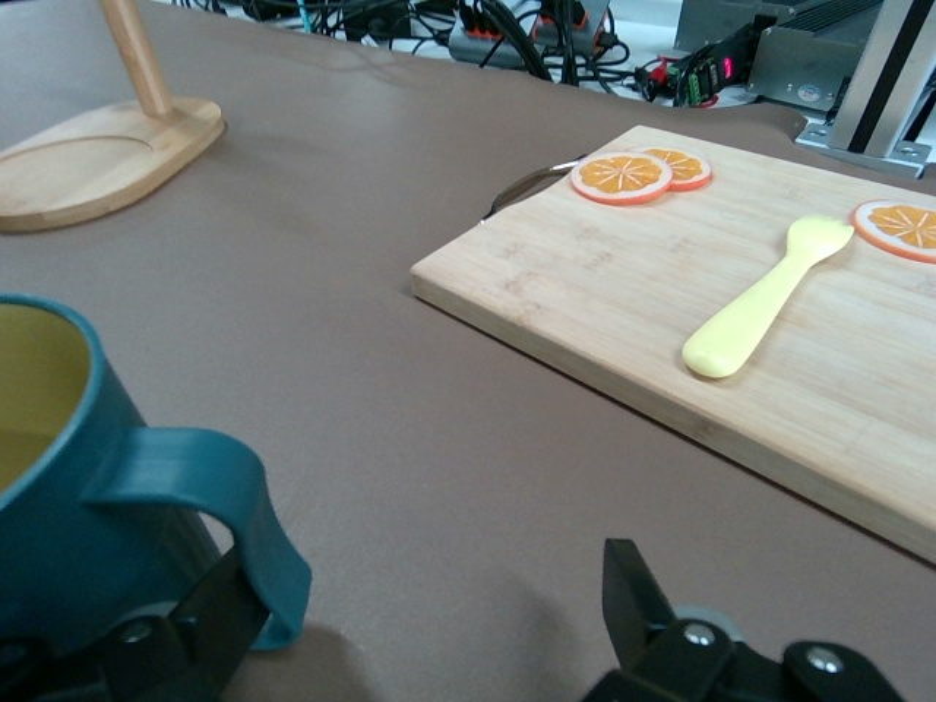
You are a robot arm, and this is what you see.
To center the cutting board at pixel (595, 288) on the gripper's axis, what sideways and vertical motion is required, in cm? Right 6.7 cm and up 8.5 cm.
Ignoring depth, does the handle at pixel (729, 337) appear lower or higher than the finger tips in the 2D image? Higher.
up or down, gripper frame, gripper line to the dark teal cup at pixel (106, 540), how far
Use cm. Up 3.4 cm.
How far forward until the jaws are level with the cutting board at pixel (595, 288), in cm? Approx. 10.7 cm.
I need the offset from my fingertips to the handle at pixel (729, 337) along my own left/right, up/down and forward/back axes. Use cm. Right 11.3 cm, up 6.5 cm and forward 6.7 cm.
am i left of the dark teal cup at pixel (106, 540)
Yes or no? No.
